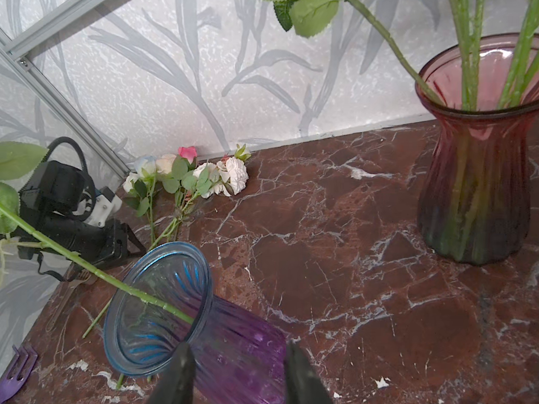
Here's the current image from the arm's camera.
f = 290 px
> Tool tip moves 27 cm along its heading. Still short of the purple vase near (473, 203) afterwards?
no
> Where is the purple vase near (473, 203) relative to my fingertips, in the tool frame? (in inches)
right 9.5 / down 2.0 / forward 7.4
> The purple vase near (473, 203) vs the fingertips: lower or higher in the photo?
higher
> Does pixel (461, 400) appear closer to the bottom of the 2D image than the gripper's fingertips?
yes
